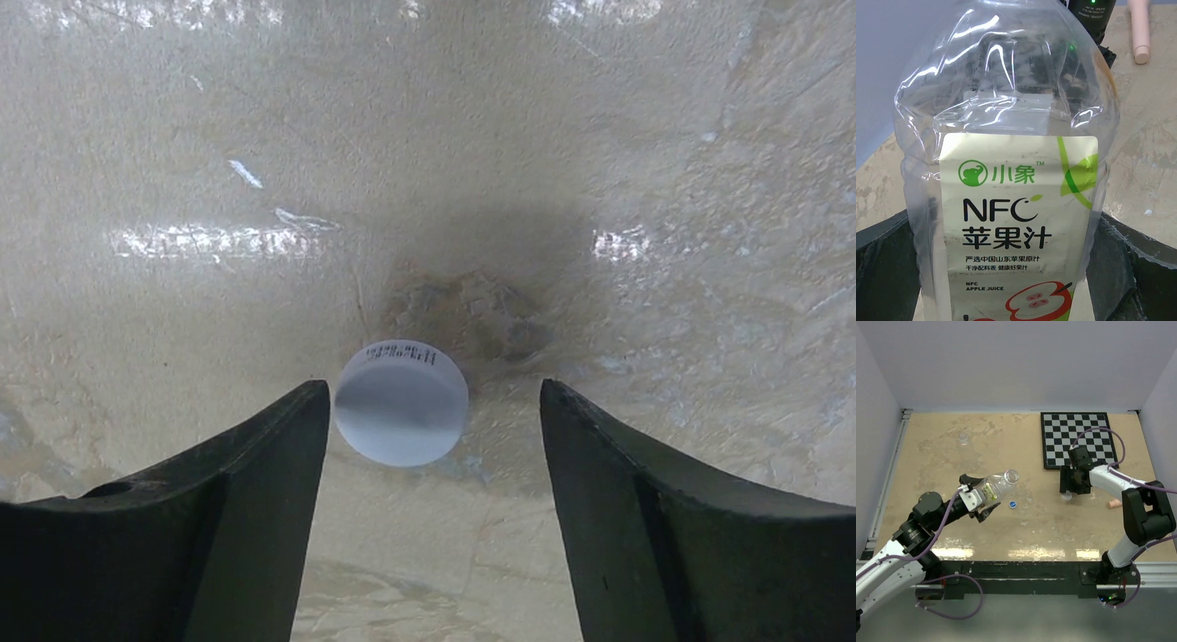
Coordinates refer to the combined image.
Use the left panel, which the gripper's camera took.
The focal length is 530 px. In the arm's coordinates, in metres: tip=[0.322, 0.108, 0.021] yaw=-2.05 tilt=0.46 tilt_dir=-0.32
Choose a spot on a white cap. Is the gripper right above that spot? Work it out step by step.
White cap: pixel (400, 403)
Where the gripper would land: (433, 392)
Error right in the picture ≈ -0.009 m
Error up in the picture ≈ -0.004 m
Picture right, in the arm's axes = (cos(yaw), sin(yaw)) = (cos(-2.05), sin(-2.05)) = (-0.461, -0.887)
Picture up, in the arm's axes = (-sin(yaw), cos(yaw)) = (0.887, -0.461)
Move = error right · picture right + error up · picture up = -0.009 · (-0.461, -0.887) + (-0.004) · (0.887, -0.461) = (0.001, 0.010) m
Goal = tip + move = (0.322, 0.108) + (0.001, 0.010) = (0.323, 0.118) m
Distance to move = √(0.001² + 0.010²) = 0.010 m
Lined up (within 0.02 m)? 0.010 < 0.02, so yes
